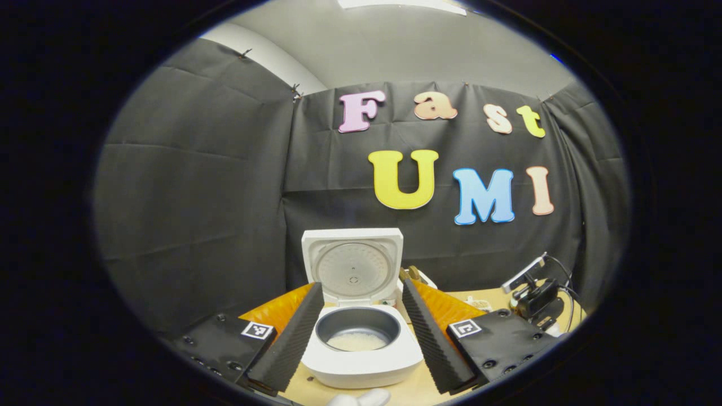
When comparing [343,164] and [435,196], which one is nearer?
[435,196]

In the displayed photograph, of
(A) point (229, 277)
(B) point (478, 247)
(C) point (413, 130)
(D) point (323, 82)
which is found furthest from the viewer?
(D) point (323, 82)

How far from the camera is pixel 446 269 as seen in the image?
0.831 m

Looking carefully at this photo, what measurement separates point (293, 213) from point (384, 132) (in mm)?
778

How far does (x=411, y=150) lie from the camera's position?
0.913 m

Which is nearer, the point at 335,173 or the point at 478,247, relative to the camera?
the point at 478,247

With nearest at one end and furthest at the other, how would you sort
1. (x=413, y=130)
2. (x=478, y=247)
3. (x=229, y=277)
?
(x=229, y=277), (x=478, y=247), (x=413, y=130)

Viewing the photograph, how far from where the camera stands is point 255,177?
2.826 ft

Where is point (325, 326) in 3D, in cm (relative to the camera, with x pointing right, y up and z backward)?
(-10.7, -41.6, -41.6)

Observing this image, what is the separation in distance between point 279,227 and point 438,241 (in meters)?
0.902

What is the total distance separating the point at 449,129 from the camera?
0.851 m

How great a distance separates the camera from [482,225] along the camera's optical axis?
791mm

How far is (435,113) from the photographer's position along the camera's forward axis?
2.891 ft

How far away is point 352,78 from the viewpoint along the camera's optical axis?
2.263 meters

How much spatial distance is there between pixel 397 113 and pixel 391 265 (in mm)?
968

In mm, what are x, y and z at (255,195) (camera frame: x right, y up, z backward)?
(-569, 58, -855)

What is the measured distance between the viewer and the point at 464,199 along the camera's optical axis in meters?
0.826

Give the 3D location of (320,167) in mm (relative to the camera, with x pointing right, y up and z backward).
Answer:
(-241, 251, -1037)

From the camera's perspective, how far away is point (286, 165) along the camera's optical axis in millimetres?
1090

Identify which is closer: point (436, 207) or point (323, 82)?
point (436, 207)

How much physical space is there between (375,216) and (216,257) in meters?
0.837

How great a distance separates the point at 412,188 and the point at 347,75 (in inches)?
104.22

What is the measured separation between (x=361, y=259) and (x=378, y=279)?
95mm
